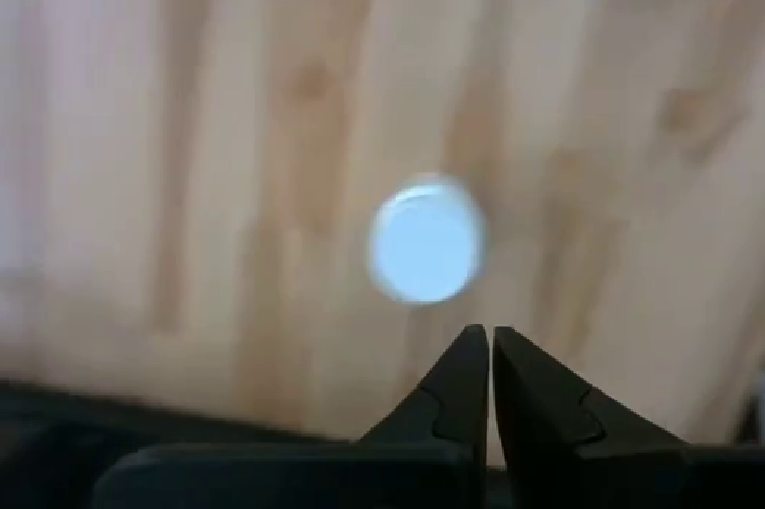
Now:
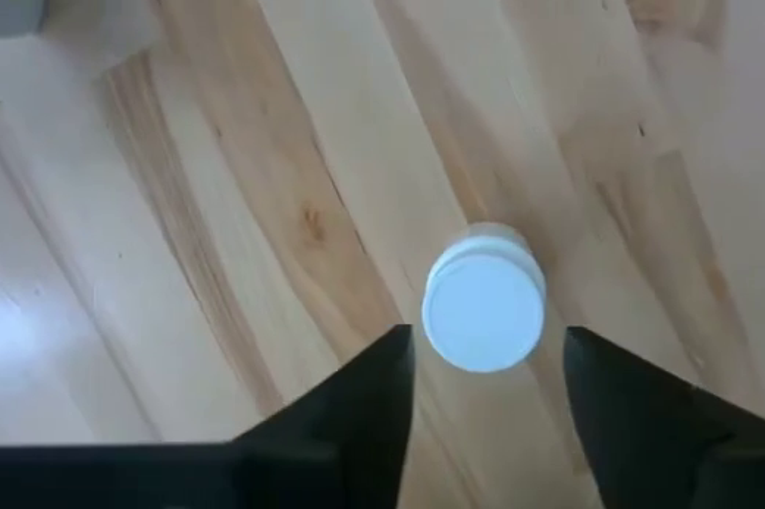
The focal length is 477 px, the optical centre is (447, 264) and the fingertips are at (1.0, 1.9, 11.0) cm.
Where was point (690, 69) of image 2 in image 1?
[675, 171]
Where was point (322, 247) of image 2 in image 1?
[311, 103]
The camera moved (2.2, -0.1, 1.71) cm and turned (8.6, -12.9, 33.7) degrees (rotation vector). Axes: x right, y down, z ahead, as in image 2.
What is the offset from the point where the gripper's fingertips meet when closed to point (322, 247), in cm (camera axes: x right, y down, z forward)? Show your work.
Same point in image 1: (311, 103)
Lens distortion: small
Without the rotation = (311, 103) rotated by (-8.6, 12.9, -33.7) degrees = (377, 246)
Parallax in x = 377 - 322 = 55 px
Pixels from centre = 377 - 447 = -70 px
Depth = (focal length * move right - pixels from centre * move ahead) / parallax = (477 * 2.2 - (-70) * 1.71) / 55 = (1049.4 - (-119.7)) / 55 = 1169.1 / 55 = 21.3 cm
Right of the camera = (x - centre x) * depth / focal length = (322 - 447) * 21.3 / 477 = -5.6 cm
Down from the camera = (y - centre y) * depth / focal length = (247 - 264) * 21.3 / 477 = -0.8 cm
From the fingertips = (right, down, depth) - fingertips = (-5.6, -0.8, 21.3) - (1.0, 1.9, 11.0) = (-6.6, -2.7, 10.3) cm
Would the fingertips close on that exact spot? no
